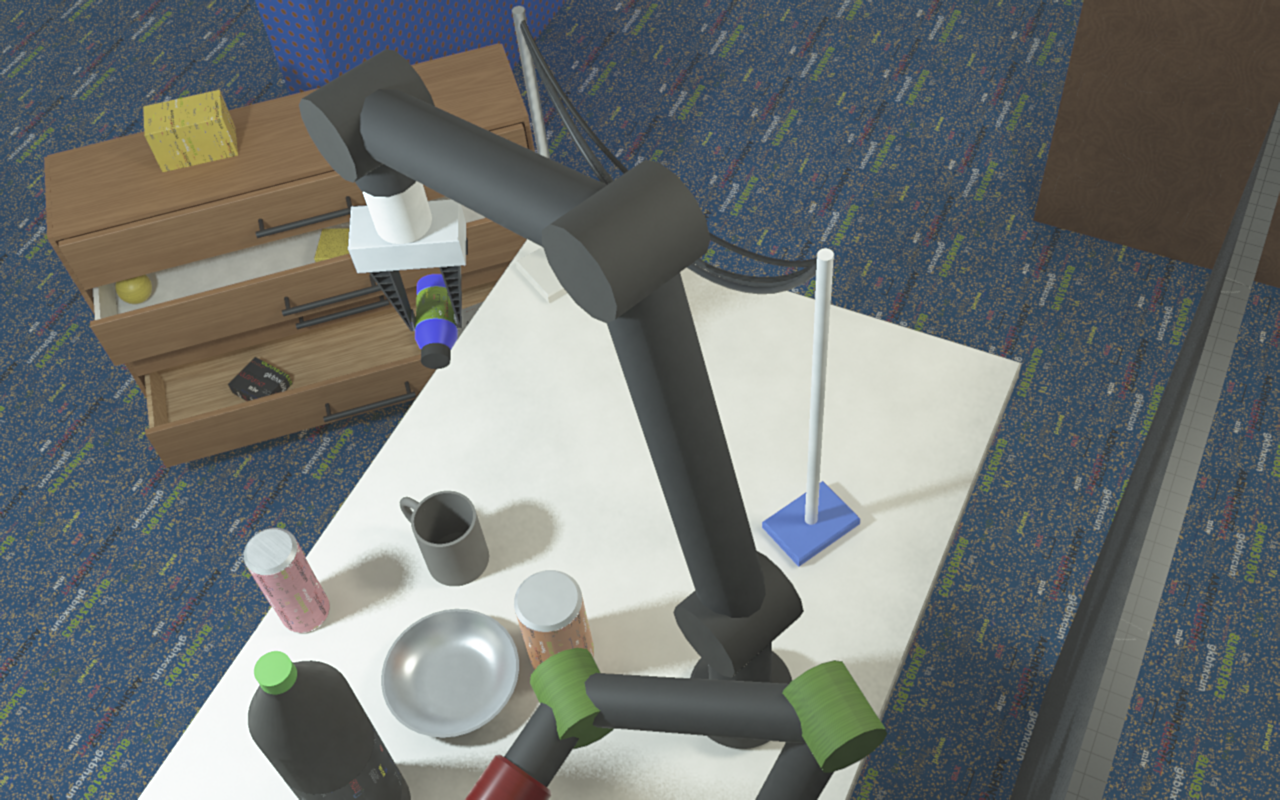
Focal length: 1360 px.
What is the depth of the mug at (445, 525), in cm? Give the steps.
Physical size ≈ 10.1 cm
Edges: (431, 494), (470, 581)
Size in the image = √((470 − 431)² + (581 − 494)²) = 95 px
Distance = focal length × physical size / size in the image = 1360 × 10.1 / 95 = 144.6 cm
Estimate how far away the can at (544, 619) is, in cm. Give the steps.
Physical size ≈ 6.4 cm
Edges: (519, 625), (585, 610)
Size in the image = √((585 − 519)² + (625 − 610)²) = 68 px
Distance = focal length × physical size / size in the image = 1360 × 6.4 / 68 = 128.0 cm
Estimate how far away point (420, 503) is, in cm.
141.4
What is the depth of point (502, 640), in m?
1.385
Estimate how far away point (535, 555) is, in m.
1.465
